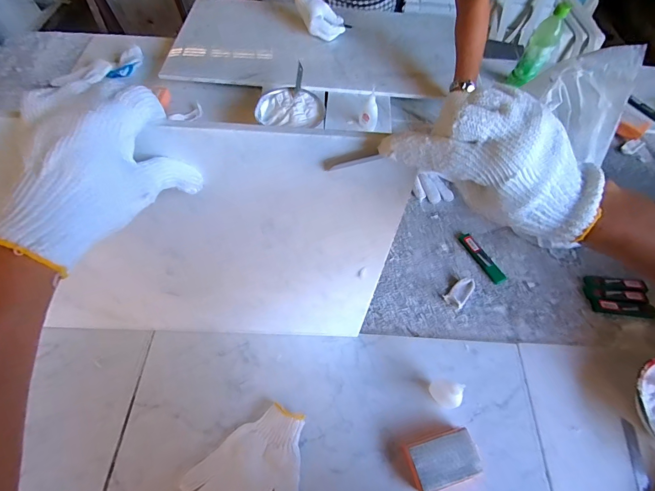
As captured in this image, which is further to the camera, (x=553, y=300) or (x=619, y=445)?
(x=553, y=300)

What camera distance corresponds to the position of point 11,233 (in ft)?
0.635

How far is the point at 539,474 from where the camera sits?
0.502 metres

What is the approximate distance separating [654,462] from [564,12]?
0.922 metres

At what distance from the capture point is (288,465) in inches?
19.15

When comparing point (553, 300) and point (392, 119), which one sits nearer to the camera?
point (553, 300)

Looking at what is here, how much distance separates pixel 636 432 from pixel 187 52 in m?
1.194

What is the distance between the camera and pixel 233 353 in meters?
0.568

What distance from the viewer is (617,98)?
620 millimetres

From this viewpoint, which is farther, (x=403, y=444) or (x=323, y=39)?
(x=323, y=39)

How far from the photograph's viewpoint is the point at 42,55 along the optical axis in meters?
0.960

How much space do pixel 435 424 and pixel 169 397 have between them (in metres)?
0.405

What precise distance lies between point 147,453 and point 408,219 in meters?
0.597

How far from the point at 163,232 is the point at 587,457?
0.659 meters

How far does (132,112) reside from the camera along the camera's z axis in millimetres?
234

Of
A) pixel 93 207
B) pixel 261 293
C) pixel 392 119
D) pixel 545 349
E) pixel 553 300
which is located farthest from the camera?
pixel 392 119

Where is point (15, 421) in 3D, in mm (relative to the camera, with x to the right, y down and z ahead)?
(-172, 97, 192)

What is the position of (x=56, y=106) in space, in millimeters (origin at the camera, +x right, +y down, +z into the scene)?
(-178, -91, 229)

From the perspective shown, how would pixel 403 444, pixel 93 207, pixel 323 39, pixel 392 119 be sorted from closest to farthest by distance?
pixel 93 207 → pixel 403 444 → pixel 392 119 → pixel 323 39

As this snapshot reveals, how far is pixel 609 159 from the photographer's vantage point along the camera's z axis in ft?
2.830

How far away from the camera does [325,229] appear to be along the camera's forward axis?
1.193 feet

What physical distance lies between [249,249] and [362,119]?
21.01 inches

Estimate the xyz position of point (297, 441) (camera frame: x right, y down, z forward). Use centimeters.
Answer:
(-4.3, 28.0, 49.7)
